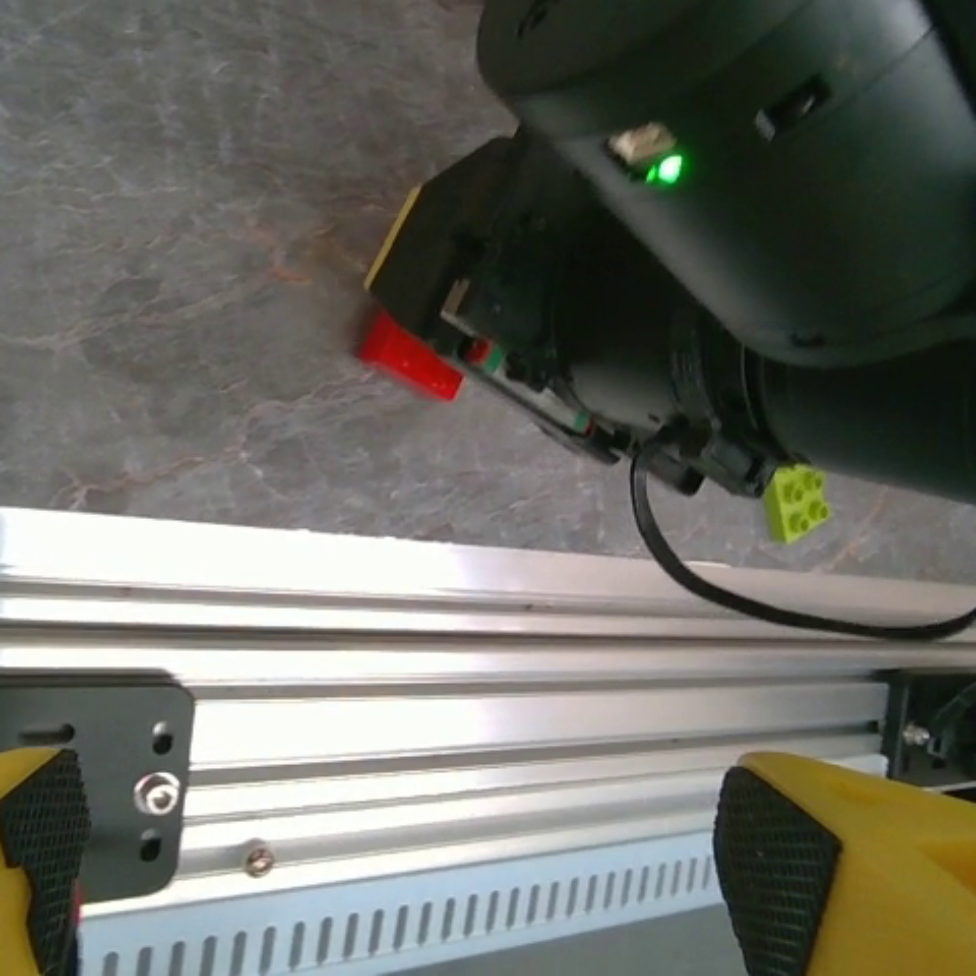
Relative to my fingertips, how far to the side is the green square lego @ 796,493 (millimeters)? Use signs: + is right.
194
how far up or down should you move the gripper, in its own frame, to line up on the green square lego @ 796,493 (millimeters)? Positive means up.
-100
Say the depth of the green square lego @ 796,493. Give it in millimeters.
391
